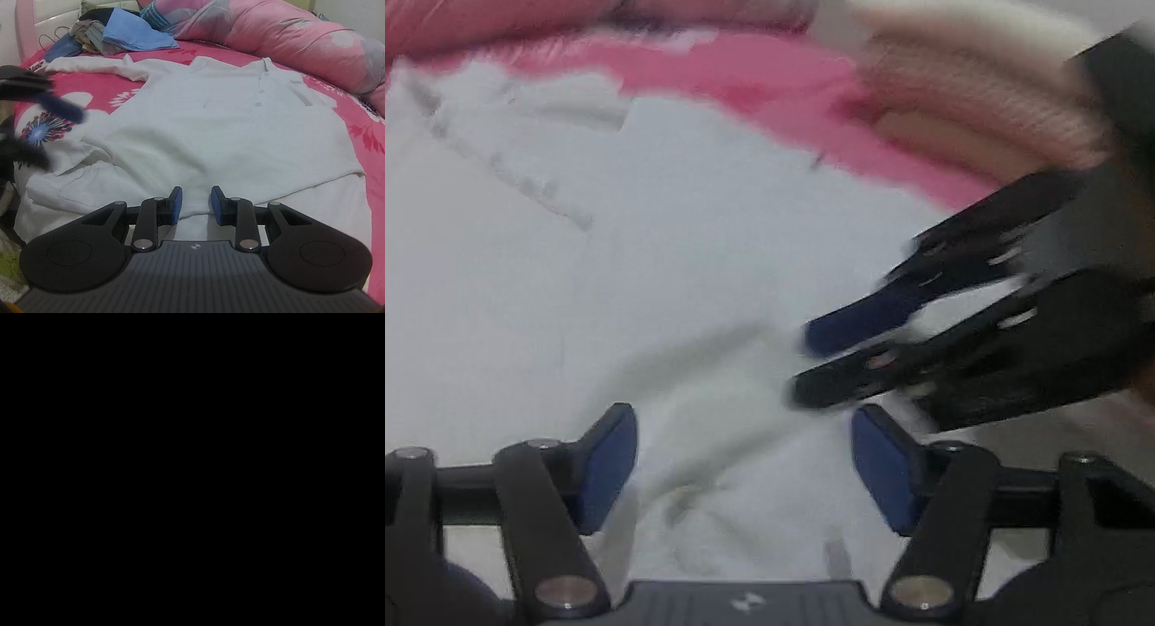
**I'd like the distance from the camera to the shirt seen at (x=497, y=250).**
298 mm

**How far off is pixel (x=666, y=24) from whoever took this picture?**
873 mm

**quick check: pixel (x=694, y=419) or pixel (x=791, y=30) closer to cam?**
Pixel (x=694, y=419)

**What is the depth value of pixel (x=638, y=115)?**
464 mm

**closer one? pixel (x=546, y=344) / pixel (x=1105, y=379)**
Pixel (x=1105, y=379)

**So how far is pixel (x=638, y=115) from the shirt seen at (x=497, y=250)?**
213 mm

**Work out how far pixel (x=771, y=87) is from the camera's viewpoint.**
669 mm

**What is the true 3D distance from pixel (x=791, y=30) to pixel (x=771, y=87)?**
460 mm

